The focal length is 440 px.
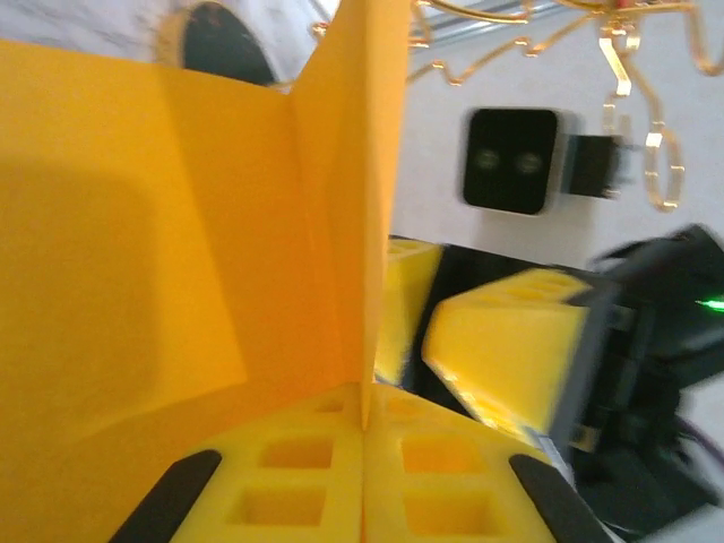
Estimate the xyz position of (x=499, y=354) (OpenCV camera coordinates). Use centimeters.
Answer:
(3.3, 2.1, 10.7)

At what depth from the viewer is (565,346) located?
0.352ft

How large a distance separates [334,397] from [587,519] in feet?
0.147

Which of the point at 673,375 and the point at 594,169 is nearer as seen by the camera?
the point at 594,169

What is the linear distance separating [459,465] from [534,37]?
0.727 m

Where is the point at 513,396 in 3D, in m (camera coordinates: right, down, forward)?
(0.037, 0.031, 0.107)

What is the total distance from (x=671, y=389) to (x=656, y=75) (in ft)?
1.845

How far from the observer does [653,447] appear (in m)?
0.213

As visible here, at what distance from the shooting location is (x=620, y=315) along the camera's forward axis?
0.163m

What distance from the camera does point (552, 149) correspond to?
0.170 m

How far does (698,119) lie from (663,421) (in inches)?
21.66

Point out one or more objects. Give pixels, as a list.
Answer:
- paper sheet (171, 226)

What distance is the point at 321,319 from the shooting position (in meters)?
0.148

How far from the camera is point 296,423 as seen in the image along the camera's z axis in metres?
0.072

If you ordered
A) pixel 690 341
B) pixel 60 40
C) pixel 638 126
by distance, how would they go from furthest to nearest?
1. pixel 638 126
2. pixel 60 40
3. pixel 690 341

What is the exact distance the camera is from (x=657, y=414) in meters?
0.216

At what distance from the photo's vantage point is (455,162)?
70.1cm

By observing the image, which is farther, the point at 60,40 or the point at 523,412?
the point at 60,40
